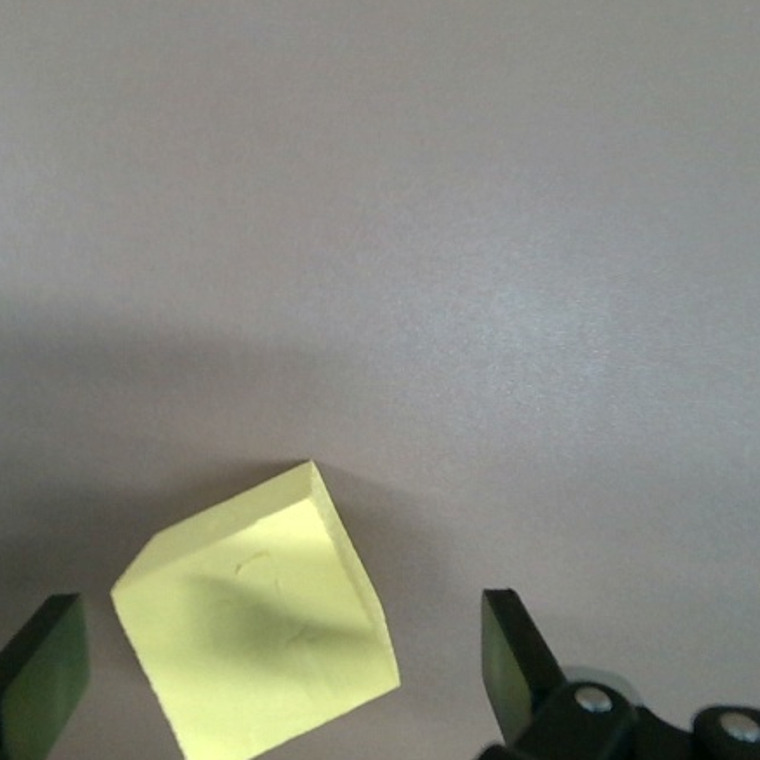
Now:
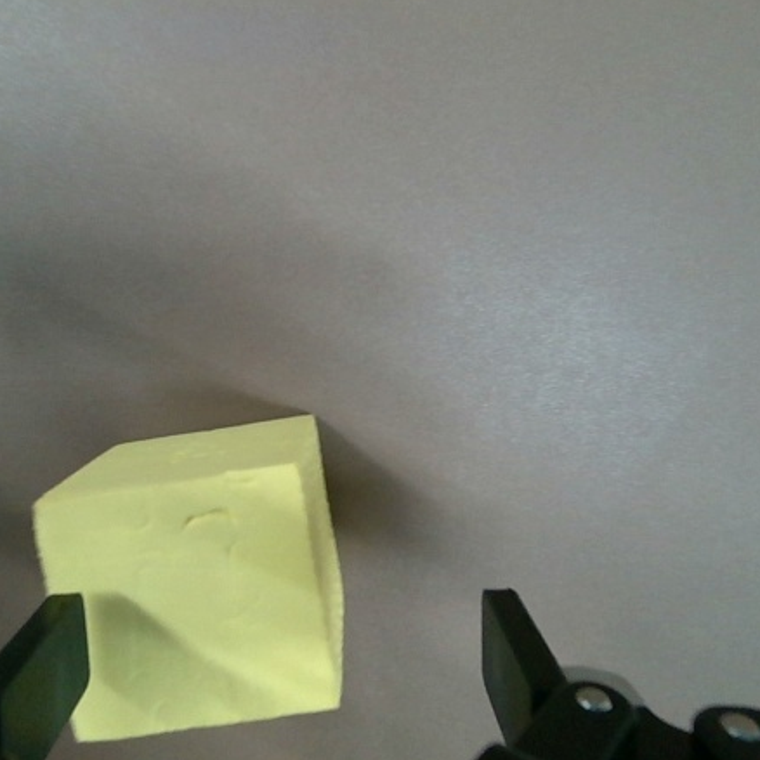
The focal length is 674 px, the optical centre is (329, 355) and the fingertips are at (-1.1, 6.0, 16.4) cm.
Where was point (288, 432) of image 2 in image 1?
[296, 478]
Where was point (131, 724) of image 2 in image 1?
[238, 751]
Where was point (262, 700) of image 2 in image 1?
[338, 699]
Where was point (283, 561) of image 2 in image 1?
[322, 580]
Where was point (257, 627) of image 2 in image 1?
[317, 642]
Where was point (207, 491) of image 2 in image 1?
[246, 541]
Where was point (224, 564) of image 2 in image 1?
[276, 597]
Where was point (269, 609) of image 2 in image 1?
[323, 625]
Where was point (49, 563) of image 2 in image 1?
[136, 637]
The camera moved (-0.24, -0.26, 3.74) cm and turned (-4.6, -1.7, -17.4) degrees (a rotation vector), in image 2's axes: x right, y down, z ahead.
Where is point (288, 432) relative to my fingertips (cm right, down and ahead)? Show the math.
Same point in image 1: (296, 478)
Lens distortion: small
Without the rotation = (296, 478) rotated by (4.6, 1.7, 17.4) degrees = (289, 411)
Shift in y = 411 - 432 = -21 px
Pixels from centre = 411 - 355 = 56 px
Depth = (focal length * move down - pixels from centre * move ahead) / shift = (674 * (-0.26) - 56 * 3.74) / (-21) = (-175.24 - 209.44) / (-21) = -384.68 / (-21) = 18.3 cm
Right of the camera = (x - centre x) * depth / focal length = (288 - 329) * 18.3 / 674 = -1.1 cm
Down from the camera = (y - centre y) * depth / focal length = (432 - 355) * 18.3 / 674 = 2.1 cm
Offset = (right, down, depth) - fingertips = (-1.1, 2.1, 18.3) - (-1.1, 6.0, 16.4) = (0.0, -3.9, 1.9) cm
Between the fingers? no
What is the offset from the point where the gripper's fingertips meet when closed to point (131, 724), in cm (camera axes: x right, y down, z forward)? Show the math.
Same point in image 1: (238, 751)
Lens distortion: small
Without the rotation = (238, 751) rotated by (4.6, 1.7, 17.4) degrees = (160, 641)
Shift in y = 641 - 724 = -83 px
Pixels from centre = 641 - 355 = 286 px
Depth = (focal length * move down - pixels from centre * move ahead) / shift = (674 * (-0.26) - 286 * 3.74) / (-83) = (-175.24 - 1069.64) / (-83) = -1244.88 / (-83) = 15.0 cm
Right of the camera = (x - centre x) * depth / focal length = (131 - 329) * 15.0 / 674 = -4.4 cm
Down from the camera = (y - centre y) * depth / focal length = (724 - 355) * 15.0 / 674 = 8.2 cm
Offset = (right, down, depth) - fingertips = (-4.4, 8.2, 15.0) - (-1.1, 6.0, 16.4) = (-3.3, 2.2, -1.4) cm
Between the fingers? no
